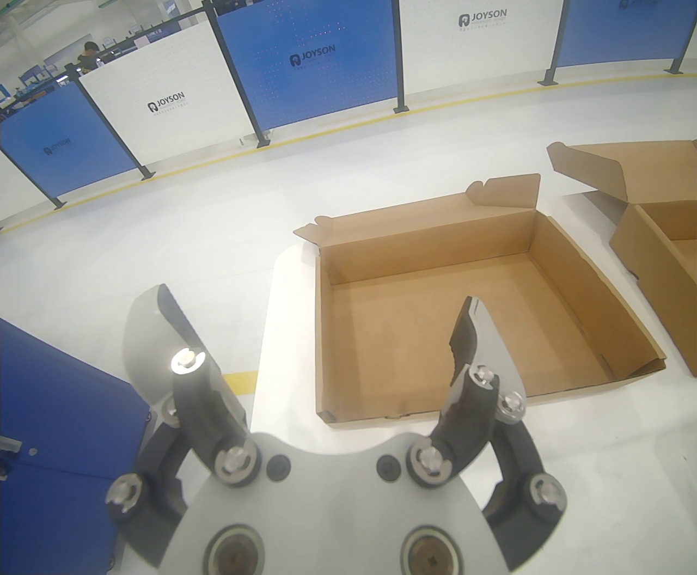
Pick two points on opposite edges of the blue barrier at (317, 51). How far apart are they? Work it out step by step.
True size ≈ 144.9 cm
Endpoints: (237, 72), (393, 33)
Size in pixels = √((393 − 237)² + (72 − 33)²) = 161 px
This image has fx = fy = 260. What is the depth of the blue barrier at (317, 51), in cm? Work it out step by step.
Depth = focal length × true size ÷ size in pixels = 260 × 144.9 ÷ 161 = 234.0 cm
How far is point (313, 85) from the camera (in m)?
2.457
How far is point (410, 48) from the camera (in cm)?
224.6
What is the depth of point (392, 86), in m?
2.498
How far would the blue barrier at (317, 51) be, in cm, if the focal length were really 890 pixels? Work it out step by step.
Depth = focal length × true size ÷ size in pixels = 890 × 144.9 ÷ 161 = 801.0 cm
